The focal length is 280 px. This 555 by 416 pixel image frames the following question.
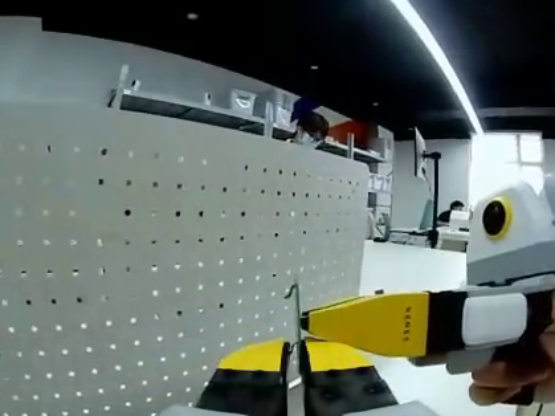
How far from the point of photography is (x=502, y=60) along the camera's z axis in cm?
232.0

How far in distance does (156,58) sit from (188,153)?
2874 mm

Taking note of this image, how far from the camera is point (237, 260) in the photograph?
0.31m

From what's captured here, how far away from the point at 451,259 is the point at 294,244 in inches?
58.13

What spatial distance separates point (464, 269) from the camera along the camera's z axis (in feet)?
3.80

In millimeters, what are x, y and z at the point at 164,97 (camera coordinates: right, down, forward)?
(-940, -911, 2062)

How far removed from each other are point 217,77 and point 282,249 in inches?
122.42

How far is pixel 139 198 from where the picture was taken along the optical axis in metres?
0.23

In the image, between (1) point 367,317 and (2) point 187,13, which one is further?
(2) point 187,13

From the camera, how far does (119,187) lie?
0.22 meters

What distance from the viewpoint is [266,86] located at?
3431 mm

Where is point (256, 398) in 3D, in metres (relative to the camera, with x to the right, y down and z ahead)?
(-0.007, 0.053, 0.065)

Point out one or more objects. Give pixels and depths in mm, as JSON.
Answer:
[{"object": "shared white pegboard", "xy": [115, 269], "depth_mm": 218}]

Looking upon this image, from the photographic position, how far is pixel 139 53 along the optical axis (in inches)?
89.85

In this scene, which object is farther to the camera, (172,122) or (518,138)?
(518,138)

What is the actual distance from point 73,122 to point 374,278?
1.10 meters

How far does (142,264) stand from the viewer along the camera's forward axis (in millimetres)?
235

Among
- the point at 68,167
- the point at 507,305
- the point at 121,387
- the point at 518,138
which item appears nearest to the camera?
the point at 507,305
